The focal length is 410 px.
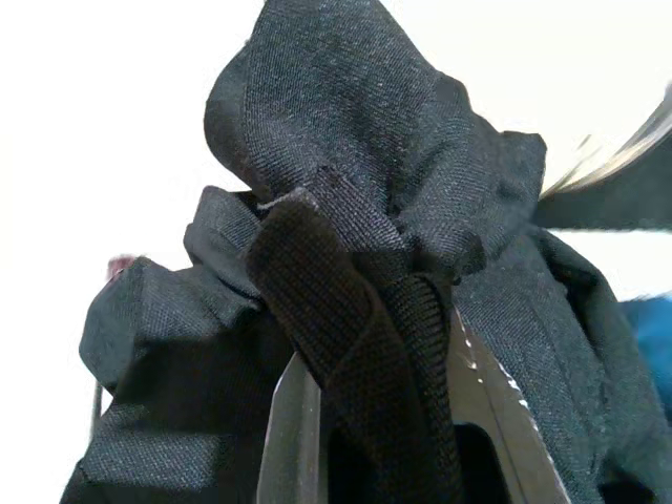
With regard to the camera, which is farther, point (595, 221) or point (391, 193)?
point (595, 221)

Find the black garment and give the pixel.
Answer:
[358,159]

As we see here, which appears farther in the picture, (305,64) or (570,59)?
(570,59)

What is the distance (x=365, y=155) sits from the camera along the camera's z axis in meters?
0.117

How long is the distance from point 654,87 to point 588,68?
0.129 ft

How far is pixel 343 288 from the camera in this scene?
3.23 inches

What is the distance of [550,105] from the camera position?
29.2 cm

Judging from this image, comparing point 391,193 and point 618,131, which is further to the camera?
point 618,131

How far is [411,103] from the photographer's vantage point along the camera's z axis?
11.6cm

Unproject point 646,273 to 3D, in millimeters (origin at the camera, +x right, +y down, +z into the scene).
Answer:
(269, 16, 351)

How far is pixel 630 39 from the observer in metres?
0.241

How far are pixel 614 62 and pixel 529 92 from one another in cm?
5.3

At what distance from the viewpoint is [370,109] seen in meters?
0.116

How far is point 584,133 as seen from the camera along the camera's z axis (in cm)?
29.5

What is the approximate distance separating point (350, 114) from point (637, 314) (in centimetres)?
32.3

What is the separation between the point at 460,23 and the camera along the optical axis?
0.295 metres

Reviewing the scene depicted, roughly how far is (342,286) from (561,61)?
0.895ft

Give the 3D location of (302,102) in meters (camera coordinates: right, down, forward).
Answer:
(-0.009, -0.043, 0.117)
